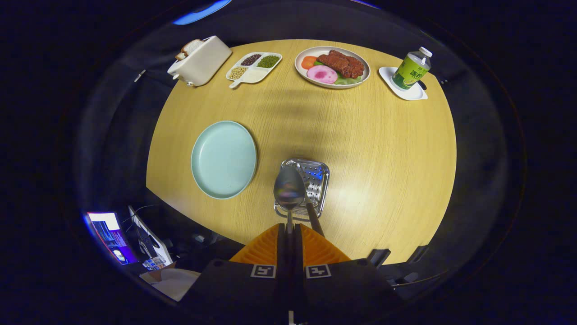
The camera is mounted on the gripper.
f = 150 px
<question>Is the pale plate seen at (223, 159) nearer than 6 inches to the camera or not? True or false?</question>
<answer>false</answer>
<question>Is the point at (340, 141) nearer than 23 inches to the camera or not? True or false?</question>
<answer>true</answer>
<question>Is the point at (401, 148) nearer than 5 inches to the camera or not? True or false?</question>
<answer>false</answer>
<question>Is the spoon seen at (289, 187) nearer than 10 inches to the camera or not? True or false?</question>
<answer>true</answer>
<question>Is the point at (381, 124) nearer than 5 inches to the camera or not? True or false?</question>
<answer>false</answer>
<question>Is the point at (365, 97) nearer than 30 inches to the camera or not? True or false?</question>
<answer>true</answer>
